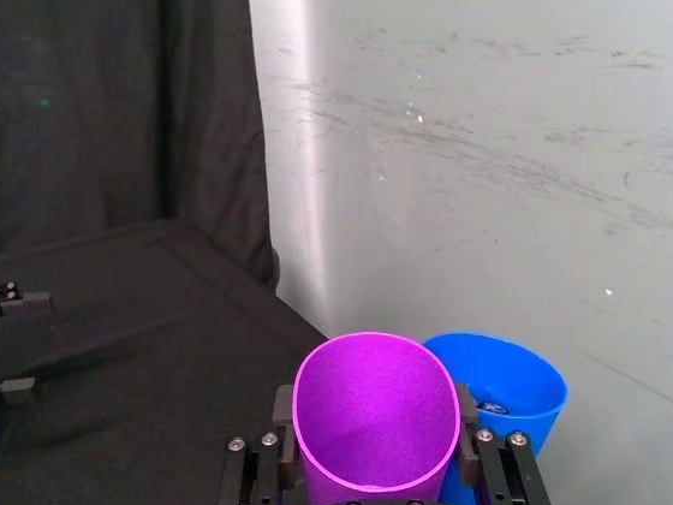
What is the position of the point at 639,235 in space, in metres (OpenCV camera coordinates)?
(0.311, -0.018, 0.480)

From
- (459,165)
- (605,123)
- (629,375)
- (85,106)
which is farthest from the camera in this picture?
(85,106)

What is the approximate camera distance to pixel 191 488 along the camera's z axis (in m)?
0.356

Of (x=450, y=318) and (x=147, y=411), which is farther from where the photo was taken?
(x=450, y=318)

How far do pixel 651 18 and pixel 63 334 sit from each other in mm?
673

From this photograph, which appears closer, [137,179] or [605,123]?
[605,123]

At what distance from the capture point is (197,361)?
488 millimetres

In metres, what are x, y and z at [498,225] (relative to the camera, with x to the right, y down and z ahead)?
(0.215, -0.036, 0.628)

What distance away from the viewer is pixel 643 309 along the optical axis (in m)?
0.497

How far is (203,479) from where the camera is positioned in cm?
36.3

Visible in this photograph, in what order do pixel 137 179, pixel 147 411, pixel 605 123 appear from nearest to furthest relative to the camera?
pixel 147 411 → pixel 605 123 → pixel 137 179

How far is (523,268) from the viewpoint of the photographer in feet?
2.010

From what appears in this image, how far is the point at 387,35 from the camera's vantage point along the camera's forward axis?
71.1 cm

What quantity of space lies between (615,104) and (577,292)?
0.709 feet

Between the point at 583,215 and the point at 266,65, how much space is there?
769 mm

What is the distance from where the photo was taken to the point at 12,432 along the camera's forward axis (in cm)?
40.2

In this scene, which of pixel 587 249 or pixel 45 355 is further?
pixel 587 249

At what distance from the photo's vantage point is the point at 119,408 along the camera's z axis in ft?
1.406

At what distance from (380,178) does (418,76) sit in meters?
0.191

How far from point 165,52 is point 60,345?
50.1 centimetres

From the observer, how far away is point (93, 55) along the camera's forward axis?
0.689m

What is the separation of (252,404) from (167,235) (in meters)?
0.428

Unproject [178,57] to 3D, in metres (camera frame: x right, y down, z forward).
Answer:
(-0.267, -0.330, 0.793)
